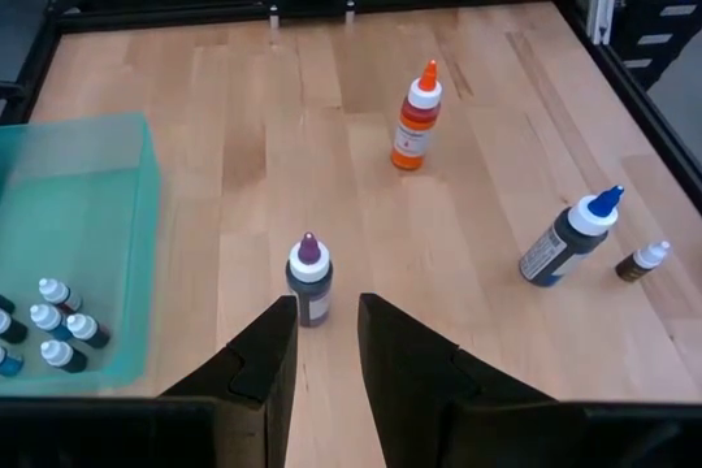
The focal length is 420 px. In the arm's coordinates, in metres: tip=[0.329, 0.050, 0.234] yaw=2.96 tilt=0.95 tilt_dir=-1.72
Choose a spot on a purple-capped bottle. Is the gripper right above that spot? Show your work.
Purple-capped bottle: at (308, 278)
Going straight down, the gripper lands at: (324, 449)
Error right in the picture ≈ -0.007 m
Error up in the picture ≈ 0.093 m
Picture right, in the arm's axes = (cos(yaw), sin(yaw)) = (cos(2.96), sin(2.96)) = (-0.984, 0.181)
Picture up, in the arm's axes = (-sin(yaw), cos(yaw)) = (-0.181, -0.984)
Move = error right × picture right + error up × picture up = -0.007 × (-0.984, 0.181) + 0.093 × (-0.181, -0.984) = (-0.010, -0.093) m
Target = tip + move = (0.329, 0.050) + (-0.010, -0.093) = (0.319, -0.043) m
Length of the move = √((-0.010)² + (-0.093)²) = 0.094 m
Lined up (within 0.02 m)? 0.094 ≥ 0.02, so no
